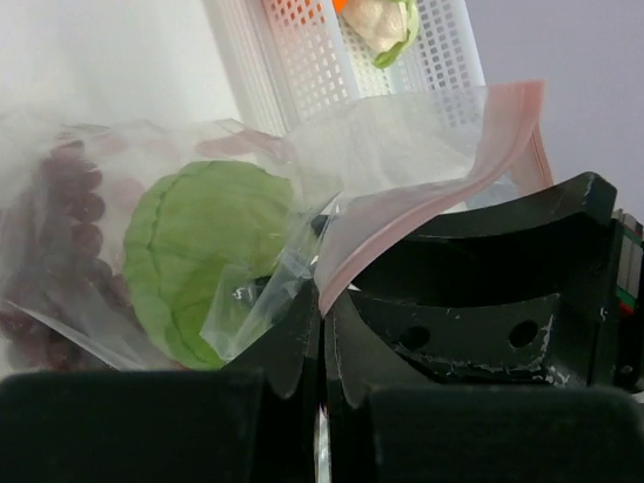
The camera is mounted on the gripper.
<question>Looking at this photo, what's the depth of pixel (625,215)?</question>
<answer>Estimated at 13.4 centimetres.</answer>
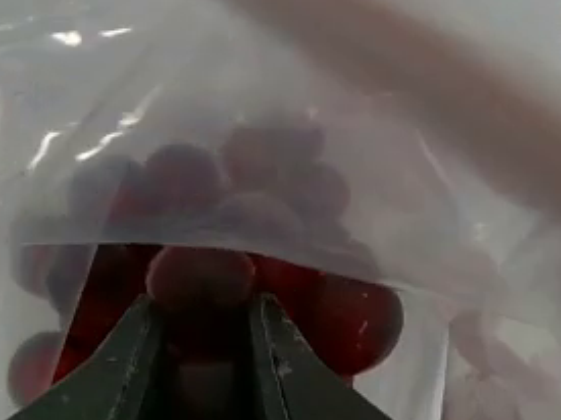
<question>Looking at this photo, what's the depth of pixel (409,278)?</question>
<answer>Estimated at 25.9 centimetres.</answer>
